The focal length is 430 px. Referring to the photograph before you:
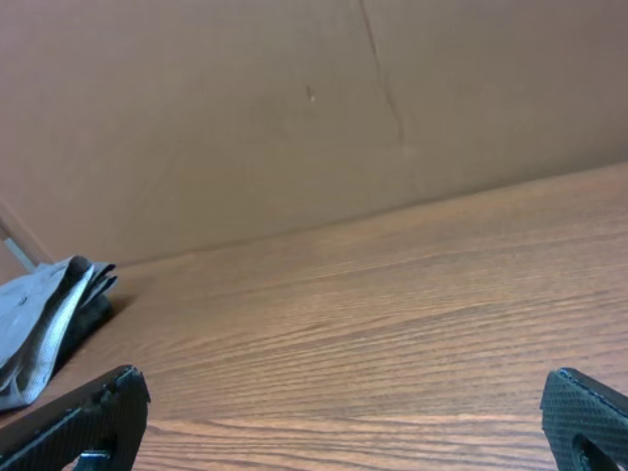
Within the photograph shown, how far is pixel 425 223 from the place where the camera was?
0.575m

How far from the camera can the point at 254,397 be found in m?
0.397

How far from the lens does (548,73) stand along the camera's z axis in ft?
1.605

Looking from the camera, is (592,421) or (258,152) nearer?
(592,421)

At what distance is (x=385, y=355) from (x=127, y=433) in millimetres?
311

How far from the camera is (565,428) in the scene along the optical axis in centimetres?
8.3

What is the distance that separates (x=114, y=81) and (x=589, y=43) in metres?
0.644

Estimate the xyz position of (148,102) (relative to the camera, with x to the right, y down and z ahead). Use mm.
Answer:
(-249, -201, 658)

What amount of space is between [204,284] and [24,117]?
0.427 metres

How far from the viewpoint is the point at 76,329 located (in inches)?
25.30

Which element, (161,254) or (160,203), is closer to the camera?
(160,203)

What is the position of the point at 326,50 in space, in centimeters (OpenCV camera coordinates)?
(1.7, -23.7, 54.1)

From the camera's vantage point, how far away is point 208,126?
0.653 meters

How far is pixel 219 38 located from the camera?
22.47 inches

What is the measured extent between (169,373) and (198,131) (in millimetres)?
361

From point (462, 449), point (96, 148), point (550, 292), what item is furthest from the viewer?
point (96, 148)

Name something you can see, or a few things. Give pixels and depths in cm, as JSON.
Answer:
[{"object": "brown cardboard wall", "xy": [321, 118], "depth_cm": 59.7}]

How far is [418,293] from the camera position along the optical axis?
0.440 metres
